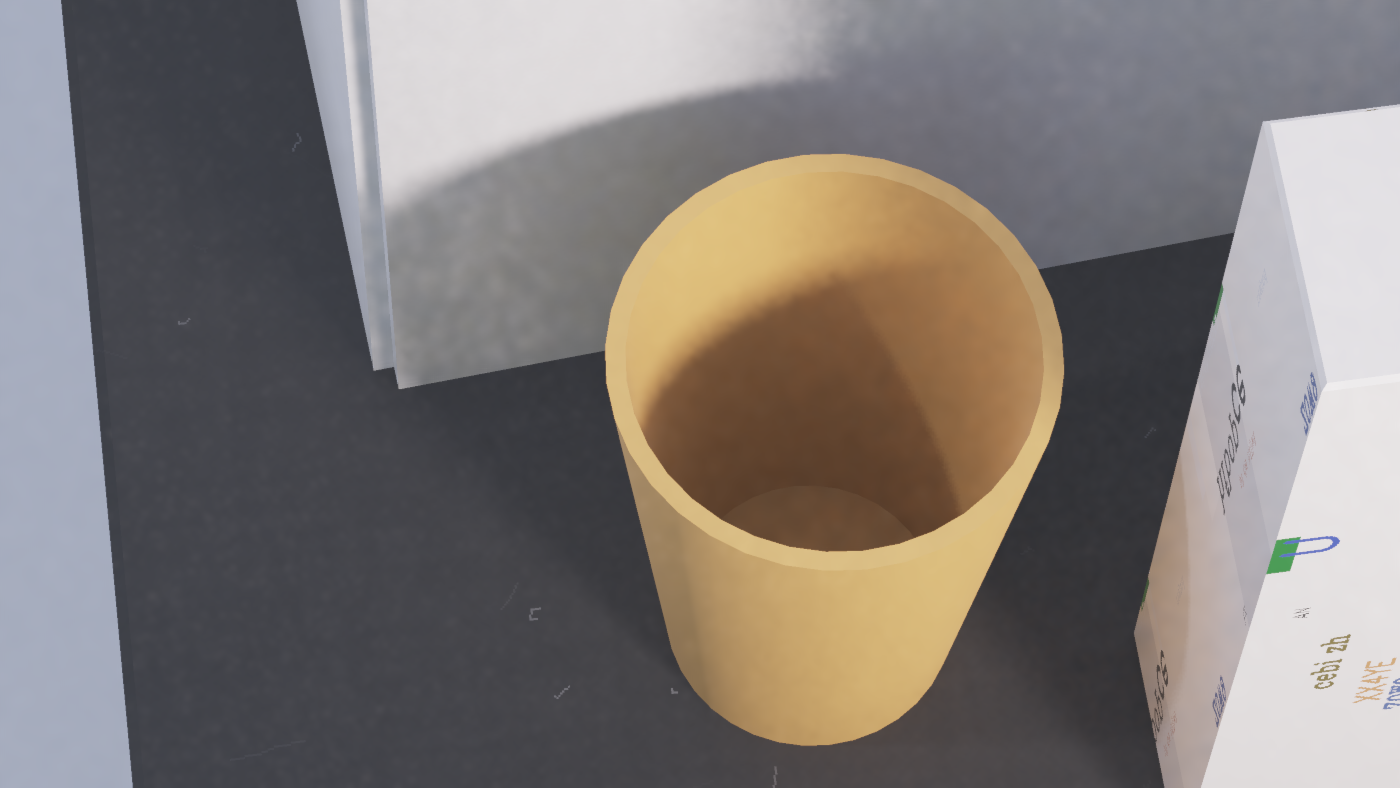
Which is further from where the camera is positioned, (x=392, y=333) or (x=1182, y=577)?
(x=392, y=333)

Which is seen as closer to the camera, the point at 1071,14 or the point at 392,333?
the point at 1071,14

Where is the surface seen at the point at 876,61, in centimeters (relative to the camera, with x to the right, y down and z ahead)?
(2.7, -5.2, 81.7)

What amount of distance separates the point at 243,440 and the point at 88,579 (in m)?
0.78

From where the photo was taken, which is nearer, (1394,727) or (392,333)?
(1394,727)

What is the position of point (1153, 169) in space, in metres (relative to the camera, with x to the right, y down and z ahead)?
(0.075, -0.037, 0.874)

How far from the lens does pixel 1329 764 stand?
82.4 centimetres

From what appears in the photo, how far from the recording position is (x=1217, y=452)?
77.2 cm

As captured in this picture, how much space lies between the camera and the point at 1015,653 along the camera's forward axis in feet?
2.86

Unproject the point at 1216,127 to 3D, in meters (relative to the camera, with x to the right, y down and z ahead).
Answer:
(0.085, -0.044, 0.865)

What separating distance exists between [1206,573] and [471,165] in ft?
0.43

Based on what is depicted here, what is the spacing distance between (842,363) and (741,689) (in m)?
0.06

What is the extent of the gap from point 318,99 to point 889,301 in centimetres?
13.1

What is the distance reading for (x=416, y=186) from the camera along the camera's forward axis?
0.82 m

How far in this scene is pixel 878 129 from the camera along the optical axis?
83.9 cm

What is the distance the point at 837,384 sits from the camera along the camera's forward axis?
2.788 feet

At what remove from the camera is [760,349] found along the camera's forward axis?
83.7 cm

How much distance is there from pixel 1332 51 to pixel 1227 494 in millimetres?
109

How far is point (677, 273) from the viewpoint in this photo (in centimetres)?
80.0

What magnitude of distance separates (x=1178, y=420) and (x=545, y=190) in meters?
0.12

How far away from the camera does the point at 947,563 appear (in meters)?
0.78
